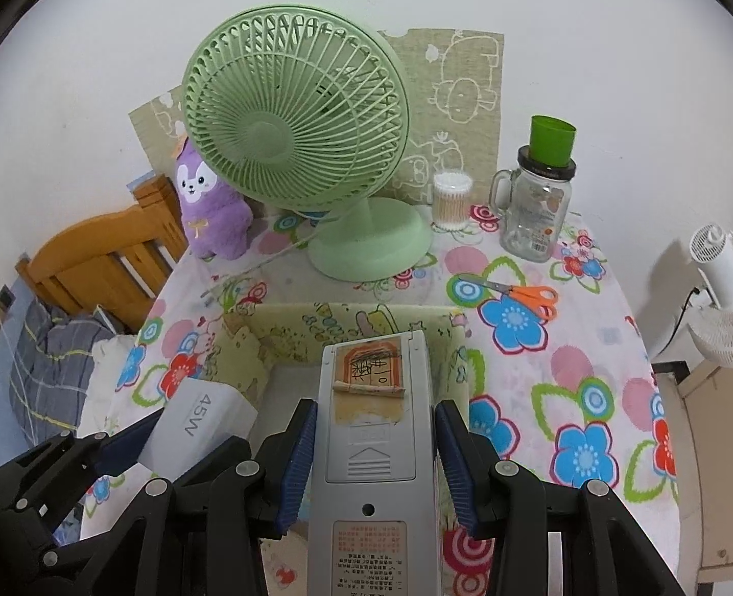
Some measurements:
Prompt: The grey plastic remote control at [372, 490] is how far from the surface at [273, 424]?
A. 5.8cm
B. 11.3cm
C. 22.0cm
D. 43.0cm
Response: C

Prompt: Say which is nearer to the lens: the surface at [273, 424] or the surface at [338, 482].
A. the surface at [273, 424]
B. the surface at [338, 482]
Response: B

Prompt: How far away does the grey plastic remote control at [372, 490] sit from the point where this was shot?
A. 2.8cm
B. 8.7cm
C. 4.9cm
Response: B

